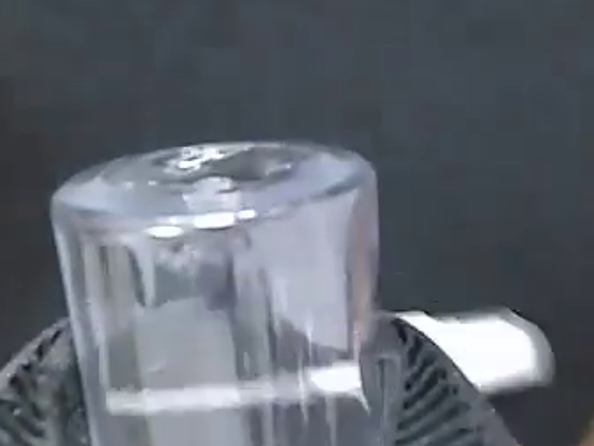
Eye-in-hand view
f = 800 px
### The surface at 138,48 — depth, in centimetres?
About 22.3 centimetres from the camera.

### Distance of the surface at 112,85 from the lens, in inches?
I'd estimate 8.7 inches.

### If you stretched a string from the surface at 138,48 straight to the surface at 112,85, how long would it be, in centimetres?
roughly 1.3 centimetres

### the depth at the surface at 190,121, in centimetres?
22.1 centimetres, roughly.

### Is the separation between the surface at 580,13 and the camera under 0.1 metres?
no

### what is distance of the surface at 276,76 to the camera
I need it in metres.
Maybe 0.223 metres.

